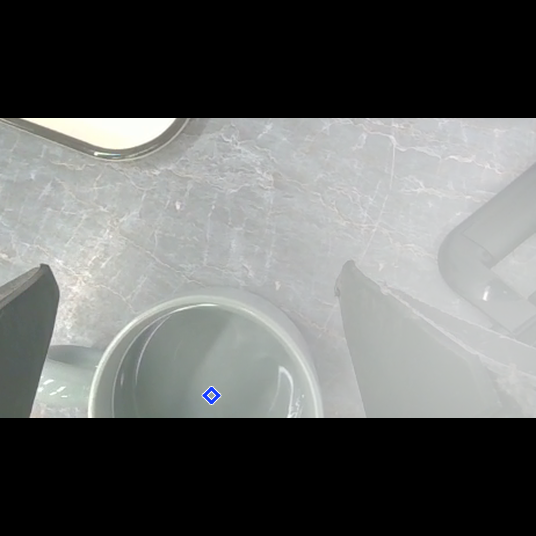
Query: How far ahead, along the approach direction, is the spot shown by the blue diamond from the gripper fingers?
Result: approximately 1.5 cm
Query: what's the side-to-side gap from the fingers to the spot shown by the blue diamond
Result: right by 0.7 cm
